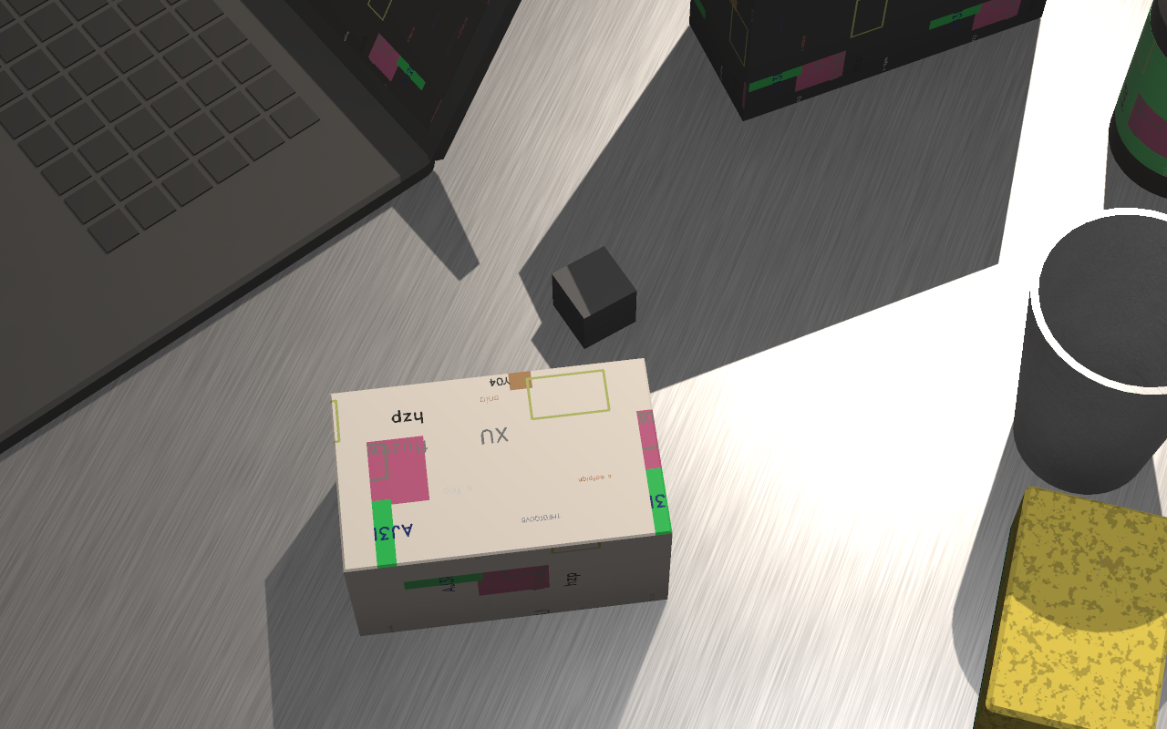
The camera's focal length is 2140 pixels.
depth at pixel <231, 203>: 92.9 cm
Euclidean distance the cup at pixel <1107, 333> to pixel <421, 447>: 28.3 cm
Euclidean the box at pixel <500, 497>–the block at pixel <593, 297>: 12.2 cm
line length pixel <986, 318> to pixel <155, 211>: 36.0 cm
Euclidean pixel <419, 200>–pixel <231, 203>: 8.2 cm
